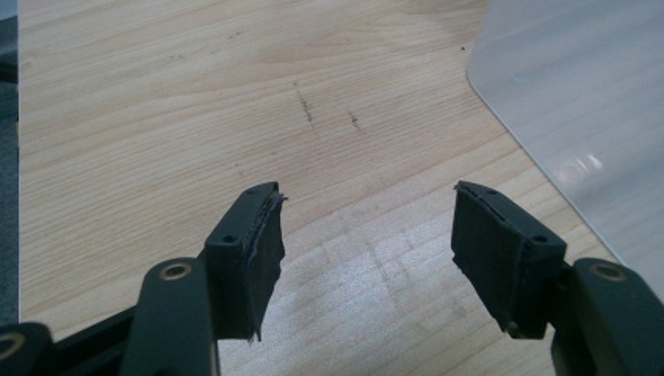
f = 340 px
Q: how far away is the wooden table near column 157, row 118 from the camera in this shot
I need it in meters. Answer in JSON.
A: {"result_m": 0.185}
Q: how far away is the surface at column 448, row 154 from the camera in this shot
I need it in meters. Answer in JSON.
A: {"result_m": 0.165}
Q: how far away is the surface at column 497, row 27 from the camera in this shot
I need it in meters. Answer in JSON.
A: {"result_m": 0.175}
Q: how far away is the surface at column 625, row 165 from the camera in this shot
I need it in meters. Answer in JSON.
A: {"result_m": 0.143}
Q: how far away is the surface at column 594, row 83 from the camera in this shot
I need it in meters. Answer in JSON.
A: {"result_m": 0.148}
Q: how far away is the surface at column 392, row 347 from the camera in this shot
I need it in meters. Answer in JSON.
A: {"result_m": 0.128}
